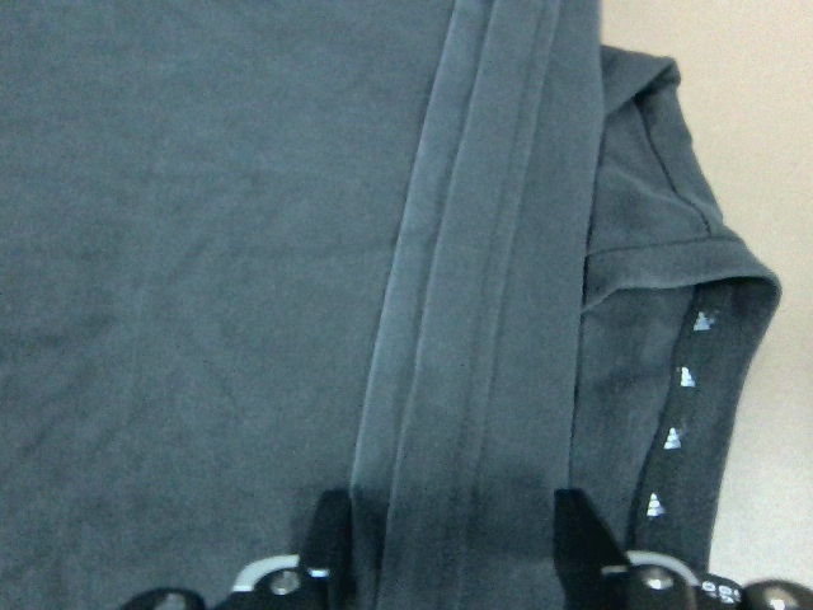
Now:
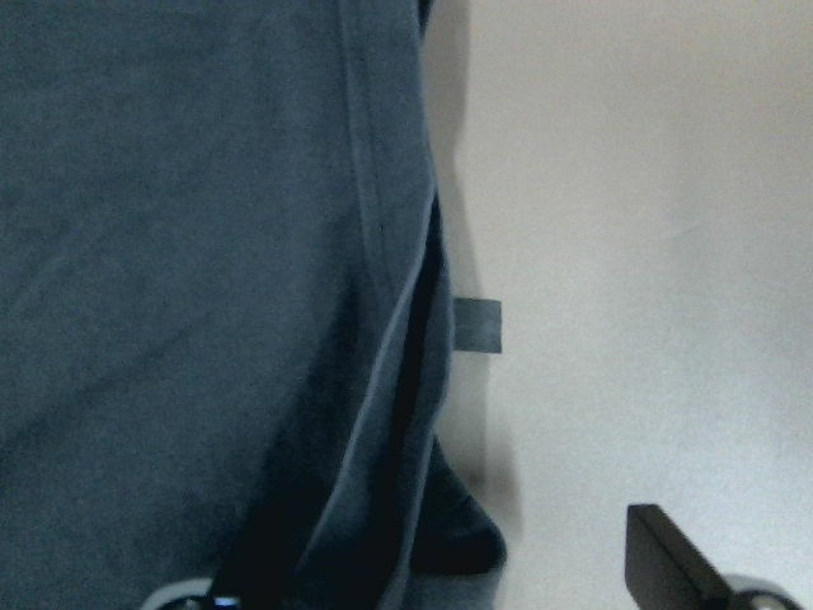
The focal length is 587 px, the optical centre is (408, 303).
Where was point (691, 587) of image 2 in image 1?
on the gripper
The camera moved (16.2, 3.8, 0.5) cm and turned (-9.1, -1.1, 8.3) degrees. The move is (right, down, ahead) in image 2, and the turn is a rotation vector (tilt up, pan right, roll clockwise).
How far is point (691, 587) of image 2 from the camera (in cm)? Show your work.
In image 1: it moves with the camera, so can't triangulate
Depth ≈ 11.1 cm
